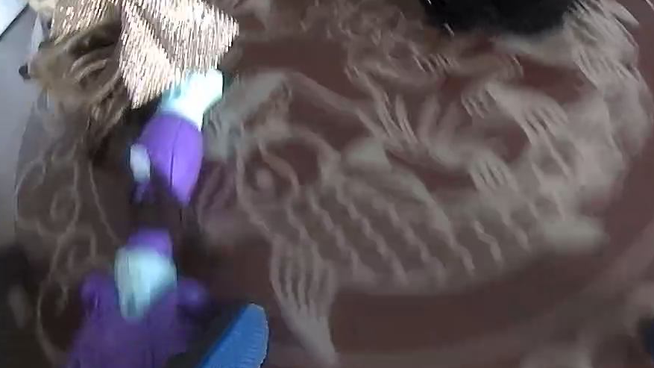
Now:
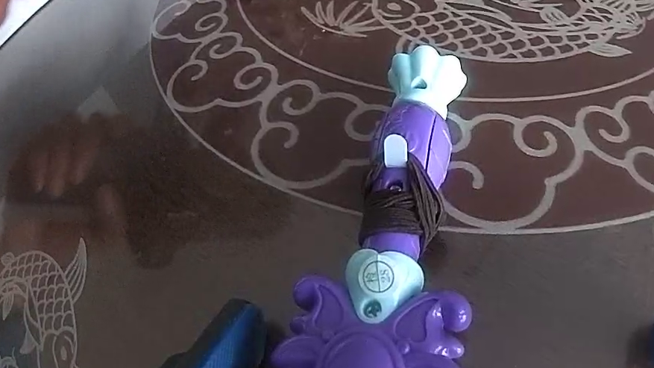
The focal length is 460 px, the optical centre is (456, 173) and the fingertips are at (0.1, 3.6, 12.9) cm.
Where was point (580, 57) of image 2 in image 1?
[532, 264]
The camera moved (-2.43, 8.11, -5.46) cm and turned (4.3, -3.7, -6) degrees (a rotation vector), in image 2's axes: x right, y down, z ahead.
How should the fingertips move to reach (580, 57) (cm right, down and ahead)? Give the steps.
In image 1: (532, 264)
Lens distortion: small
Corrected for the turn = (532, 264) rotated by (-4.3, 3.7, 6) degrees = (552, 311)
Parallax in y = 311 - 57 = 254 px
Pixels from centre = 311 - 173 = 138 px
Depth = (focal length × move down - pixels from centre × move ahead) / parallax = (460 × 8.11 - 138 × (-5.46)) / 254 = (3730.6 - (-753.48)) / 254 = 4484.08 / 254 = 17.7 cm
Right of the camera ≈ 5.0 cm
Down from the camera ≈ -4.6 cm
Offset = (right, down, depth) - fingertips = (5.0, -4.6, 17.7) - (0.1, 3.6, 12.9) = (4.9, -8.2, 4.8) cm
Would the fingertips close on that exact spot? no
